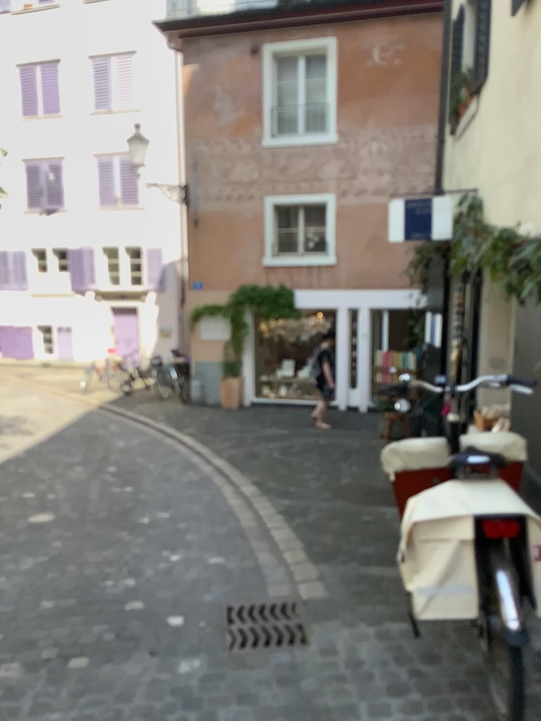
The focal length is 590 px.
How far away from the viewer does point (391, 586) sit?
3109 millimetres

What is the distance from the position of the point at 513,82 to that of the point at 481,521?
355cm

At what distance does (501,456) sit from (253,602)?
1617mm

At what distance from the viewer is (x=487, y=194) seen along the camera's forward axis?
15.5 feet

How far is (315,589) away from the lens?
10.4 ft

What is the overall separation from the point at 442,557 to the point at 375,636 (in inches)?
38.3

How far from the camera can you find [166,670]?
96.1 inches

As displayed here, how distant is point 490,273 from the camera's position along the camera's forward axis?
3.48 meters

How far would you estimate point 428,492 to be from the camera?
81.7 inches

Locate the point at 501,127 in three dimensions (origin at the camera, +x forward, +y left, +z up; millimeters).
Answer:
(4414, -1727, 1741)

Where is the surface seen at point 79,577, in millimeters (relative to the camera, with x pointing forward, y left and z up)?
(3436, 1127, -1281)

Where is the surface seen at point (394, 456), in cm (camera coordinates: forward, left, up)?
(296, -62, -49)

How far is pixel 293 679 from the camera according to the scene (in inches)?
92.3

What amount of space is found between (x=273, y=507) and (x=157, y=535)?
1.02m

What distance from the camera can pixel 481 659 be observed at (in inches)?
92.4

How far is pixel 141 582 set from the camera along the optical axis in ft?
10.9

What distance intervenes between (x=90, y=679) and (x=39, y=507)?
9.23 feet
